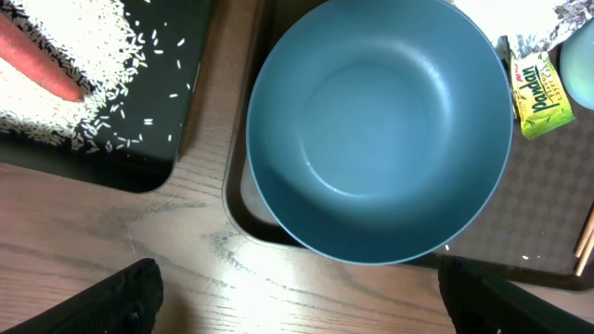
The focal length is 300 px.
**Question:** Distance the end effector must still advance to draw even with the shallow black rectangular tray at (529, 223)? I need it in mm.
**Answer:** Looks like 177 mm.

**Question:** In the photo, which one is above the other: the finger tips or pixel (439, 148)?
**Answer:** In the photo, pixel (439, 148) is above the finger tips.

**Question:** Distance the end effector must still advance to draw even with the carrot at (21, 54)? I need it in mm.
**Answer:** Looks like 149 mm.

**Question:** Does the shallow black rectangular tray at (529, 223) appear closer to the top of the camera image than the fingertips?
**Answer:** Yes.

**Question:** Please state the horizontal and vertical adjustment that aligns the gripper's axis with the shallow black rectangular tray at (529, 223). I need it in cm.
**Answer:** Shift 23.3 cm right and 11.1 cm down.

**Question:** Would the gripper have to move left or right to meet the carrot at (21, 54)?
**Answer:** Left, judging by the image.

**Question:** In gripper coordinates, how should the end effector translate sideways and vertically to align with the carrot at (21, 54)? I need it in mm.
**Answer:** Go 192 mm left and 52 mm up.

